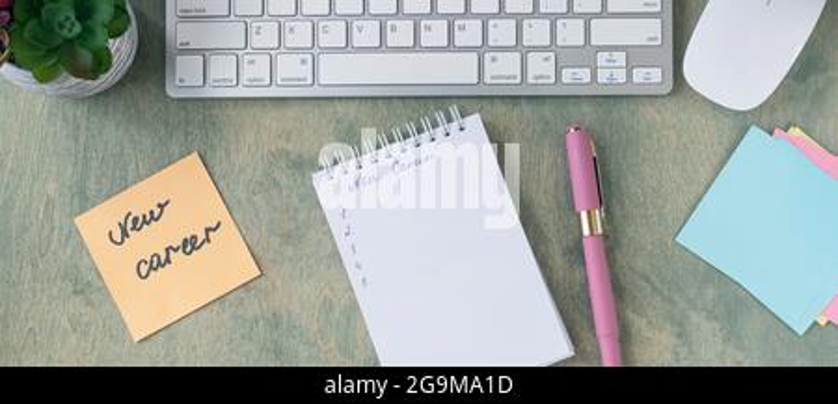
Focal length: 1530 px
Question: Could you tell me how long the pink pen at x=594, y=241 is in the real world?
(a) 25 centimetres (b) 13 centimetres
Answer: b

Question: Could you tell me how long the spiral notebook at x=438, y=250 is in the real world?
(a) 15 centimetres (b) 52 centimetres (c) 28 centimetres
Answer: a

Question: Could you tell me how long the keyboard key at x=399, y=69 is in the real world?
(a) 5 centimetres (b) 2 centimetres (c) 9 centimetres (d) 17 centimetres
Answer: c

Question: Could you tell me how long the notebook spiral binding at x=395, y=140 is in the real world?
(a) 8 centimetres (b) 16 centimetres
Answer: a

